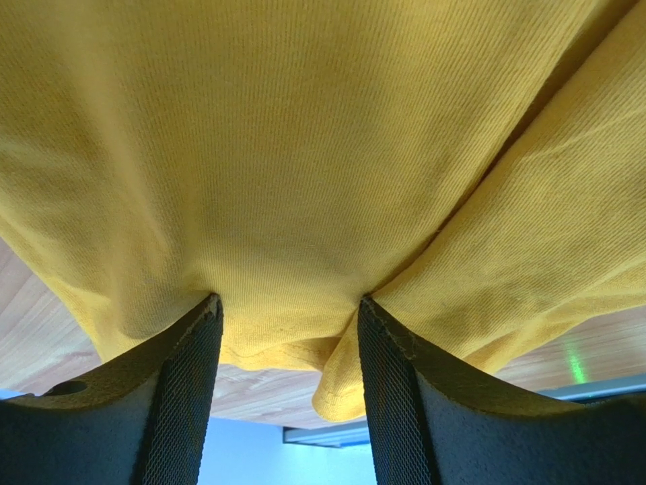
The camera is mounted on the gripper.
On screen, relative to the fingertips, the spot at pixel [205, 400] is lower.
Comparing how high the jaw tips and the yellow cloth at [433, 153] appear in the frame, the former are lower.
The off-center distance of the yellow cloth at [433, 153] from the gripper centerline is 0.030 metres right.
